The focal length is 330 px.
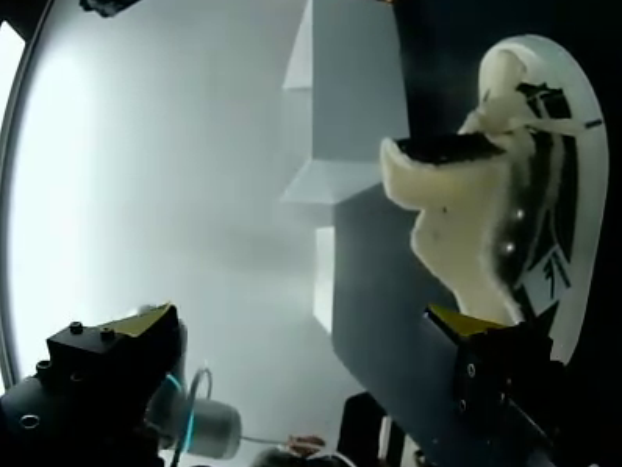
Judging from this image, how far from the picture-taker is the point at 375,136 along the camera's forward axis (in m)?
0.42

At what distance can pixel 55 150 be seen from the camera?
143.6 centimetres

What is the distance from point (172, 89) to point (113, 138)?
1.382 feet

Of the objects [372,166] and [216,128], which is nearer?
[372,166]

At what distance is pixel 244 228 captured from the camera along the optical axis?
1595mm

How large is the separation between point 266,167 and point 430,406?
1.43m

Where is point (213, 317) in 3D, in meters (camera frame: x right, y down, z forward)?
(-0.480, 0.427, 1.558)

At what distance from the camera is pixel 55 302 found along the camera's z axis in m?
1.43

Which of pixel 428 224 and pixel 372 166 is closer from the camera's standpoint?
pixel 428 224

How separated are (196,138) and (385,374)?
4.803ft

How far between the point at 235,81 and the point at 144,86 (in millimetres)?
520

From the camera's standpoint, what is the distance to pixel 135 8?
4.980 ft

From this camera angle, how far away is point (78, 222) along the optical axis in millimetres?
1458

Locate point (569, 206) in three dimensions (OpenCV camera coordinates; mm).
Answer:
(152, -10, 150)

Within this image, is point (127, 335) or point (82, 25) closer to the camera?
point (127, 335)

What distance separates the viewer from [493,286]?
152 mm

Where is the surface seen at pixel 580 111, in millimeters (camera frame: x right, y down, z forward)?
(161, -66, 137)

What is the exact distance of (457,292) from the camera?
22.1cm

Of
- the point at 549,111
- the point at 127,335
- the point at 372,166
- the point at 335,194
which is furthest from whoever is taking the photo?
the point at 335,194

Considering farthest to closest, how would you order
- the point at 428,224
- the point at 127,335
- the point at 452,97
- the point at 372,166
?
the point at 372,166
the point at 452,97
the point at 428,224
the point at 127,335

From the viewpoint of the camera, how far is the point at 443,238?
21.9cm

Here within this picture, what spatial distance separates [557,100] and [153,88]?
1.85 meters

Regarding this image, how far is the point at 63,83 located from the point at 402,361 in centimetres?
220.4
